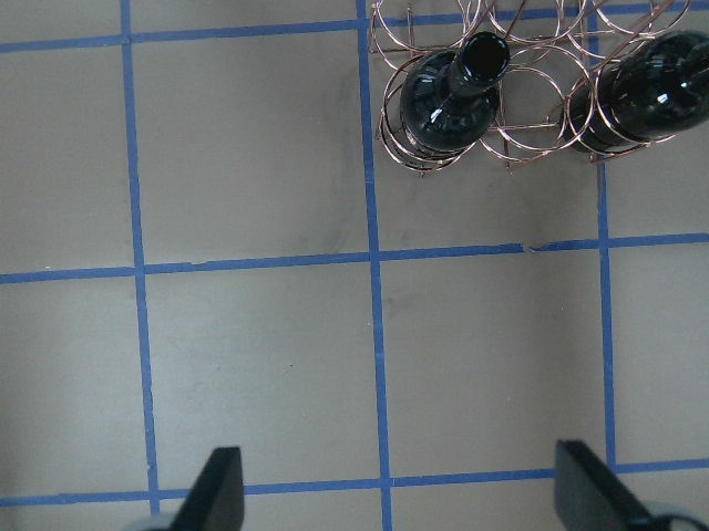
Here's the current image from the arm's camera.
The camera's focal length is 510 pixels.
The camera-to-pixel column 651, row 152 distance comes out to 52.7 cm.
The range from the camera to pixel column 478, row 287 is 53.2 cm.
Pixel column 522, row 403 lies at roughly 53.6 cm from the camera.
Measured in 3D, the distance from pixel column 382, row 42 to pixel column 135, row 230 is 32.0 cm.
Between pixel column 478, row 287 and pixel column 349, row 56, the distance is 27.2 cm.
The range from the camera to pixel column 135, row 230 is 53.0 cm.
